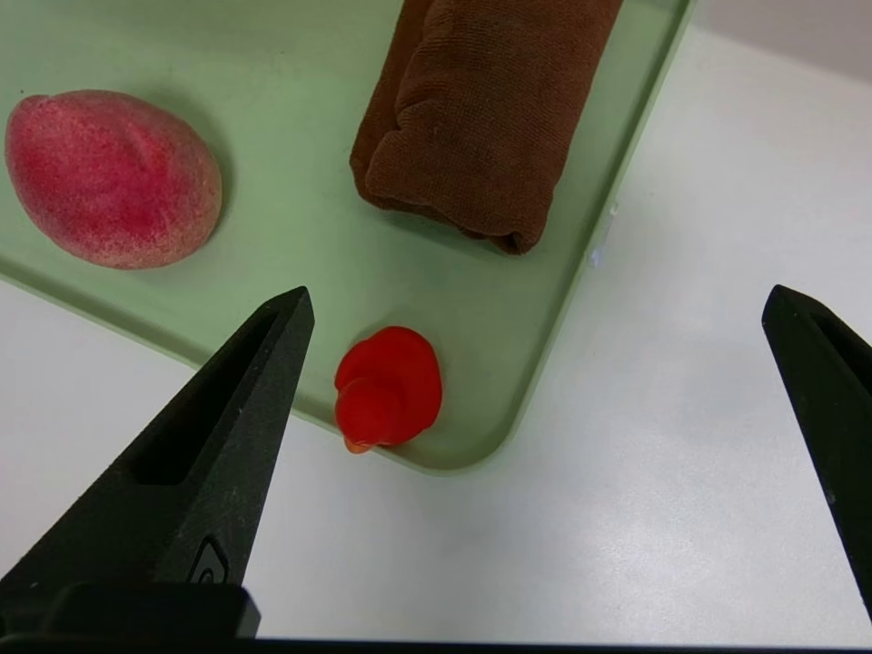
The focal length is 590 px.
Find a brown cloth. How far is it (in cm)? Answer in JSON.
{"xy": [482, 87], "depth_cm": 20.5}
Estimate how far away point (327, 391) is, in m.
0.269
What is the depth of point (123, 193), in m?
0.219
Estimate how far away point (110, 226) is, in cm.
22.2
